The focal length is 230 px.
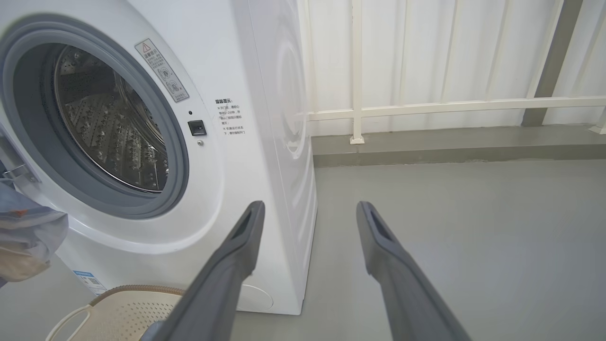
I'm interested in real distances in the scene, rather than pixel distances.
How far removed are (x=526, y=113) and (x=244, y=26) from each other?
141.5 cm

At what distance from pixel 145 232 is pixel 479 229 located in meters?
0.863

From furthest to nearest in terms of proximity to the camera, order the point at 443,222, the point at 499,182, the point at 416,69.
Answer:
the point at 416,69, the point at 499,182, the point at 443,222

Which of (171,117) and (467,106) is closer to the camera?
(171,117)

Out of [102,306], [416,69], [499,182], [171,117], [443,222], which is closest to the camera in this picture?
[171,117]

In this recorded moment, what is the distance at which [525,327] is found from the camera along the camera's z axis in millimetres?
436

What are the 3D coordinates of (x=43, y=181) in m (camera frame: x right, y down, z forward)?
(-0.496, 0.021, 0.424)

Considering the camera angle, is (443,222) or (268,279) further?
(443,222)

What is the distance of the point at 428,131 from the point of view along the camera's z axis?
1.191 metres

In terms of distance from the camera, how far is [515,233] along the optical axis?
64.3 centimetres

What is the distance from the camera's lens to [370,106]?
111.4cm

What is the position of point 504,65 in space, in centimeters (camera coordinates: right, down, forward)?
(84.0, -43.8, 93.2)

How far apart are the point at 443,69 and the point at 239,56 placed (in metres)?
1.042

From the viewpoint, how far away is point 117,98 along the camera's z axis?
613 mm

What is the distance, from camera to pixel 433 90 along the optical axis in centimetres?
103.1

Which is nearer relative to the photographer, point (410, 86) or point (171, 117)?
point (171, 117)

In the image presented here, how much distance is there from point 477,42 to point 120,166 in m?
1.297

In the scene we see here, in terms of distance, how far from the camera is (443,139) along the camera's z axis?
1.081 meters

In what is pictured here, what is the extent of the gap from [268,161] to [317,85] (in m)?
0.871

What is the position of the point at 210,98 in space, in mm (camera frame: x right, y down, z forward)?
(-110, -86, 280)

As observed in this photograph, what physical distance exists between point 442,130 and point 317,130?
0.638m

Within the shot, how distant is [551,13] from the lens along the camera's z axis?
81.4cm

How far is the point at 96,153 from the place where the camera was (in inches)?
19.61
